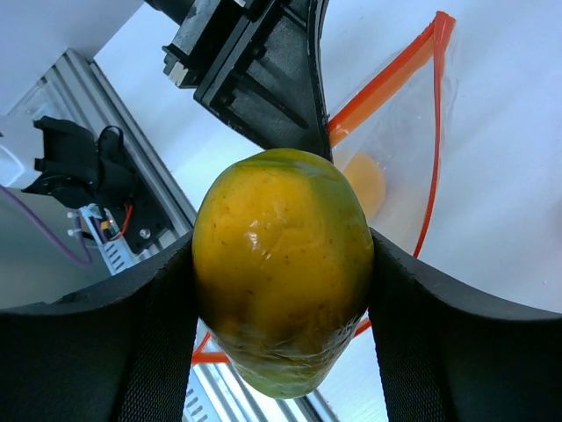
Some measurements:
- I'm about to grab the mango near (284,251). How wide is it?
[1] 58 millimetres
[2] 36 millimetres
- [1]
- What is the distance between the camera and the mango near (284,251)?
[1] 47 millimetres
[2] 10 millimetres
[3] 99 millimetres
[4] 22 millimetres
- [3]
